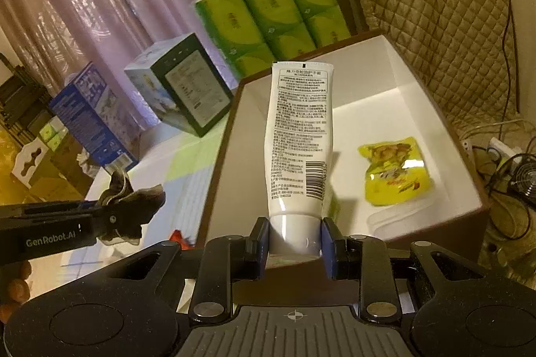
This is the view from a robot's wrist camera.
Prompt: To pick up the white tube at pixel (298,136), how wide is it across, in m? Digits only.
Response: 0.030

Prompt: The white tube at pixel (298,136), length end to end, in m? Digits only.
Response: 0.093

